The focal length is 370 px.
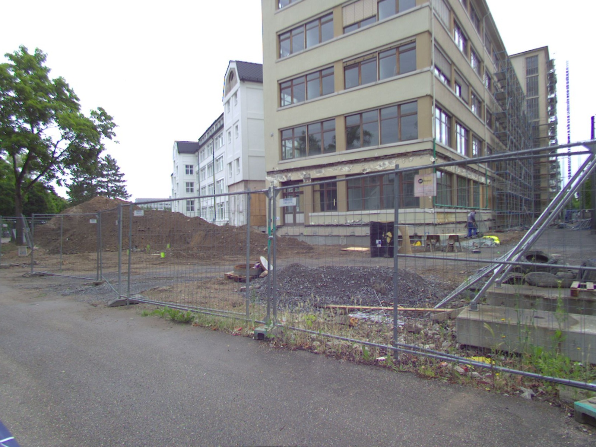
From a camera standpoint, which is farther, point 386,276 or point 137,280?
point 137,280

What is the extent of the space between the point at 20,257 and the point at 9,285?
31.5ft

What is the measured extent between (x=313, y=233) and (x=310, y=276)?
2052 centimetres

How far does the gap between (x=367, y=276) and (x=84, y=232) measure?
20468 millimetres

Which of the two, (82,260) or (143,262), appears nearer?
(143,262)

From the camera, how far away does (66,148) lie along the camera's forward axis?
21.1m

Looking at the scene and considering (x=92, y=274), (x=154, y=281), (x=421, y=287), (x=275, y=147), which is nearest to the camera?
(x=421, y=287)

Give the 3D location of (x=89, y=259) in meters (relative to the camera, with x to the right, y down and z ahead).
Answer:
(-9.68, 1.62, 16.60)

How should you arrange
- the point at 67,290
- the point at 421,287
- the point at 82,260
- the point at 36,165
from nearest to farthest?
the point at 421,287
the point at 67,290
the point at 82,260
the point at 36,165

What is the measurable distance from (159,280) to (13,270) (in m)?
7.10

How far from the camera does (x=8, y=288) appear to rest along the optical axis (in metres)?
9.30

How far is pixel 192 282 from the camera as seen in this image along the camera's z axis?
9030 mm

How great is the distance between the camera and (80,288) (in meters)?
9.43

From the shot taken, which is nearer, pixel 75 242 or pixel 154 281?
pixel 154 281

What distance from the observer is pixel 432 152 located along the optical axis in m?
23.9

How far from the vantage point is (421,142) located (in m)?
23.5

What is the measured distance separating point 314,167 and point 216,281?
20.2 metres

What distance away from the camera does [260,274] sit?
9.41 meters

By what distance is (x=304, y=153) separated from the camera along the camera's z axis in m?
34.9

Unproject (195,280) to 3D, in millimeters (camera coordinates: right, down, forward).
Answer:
(-2888, 1553, 10272)

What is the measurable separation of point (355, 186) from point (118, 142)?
16.0 m

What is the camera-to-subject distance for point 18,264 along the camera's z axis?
47.3 feet

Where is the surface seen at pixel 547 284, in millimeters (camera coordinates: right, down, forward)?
(3913, 938, 6158)
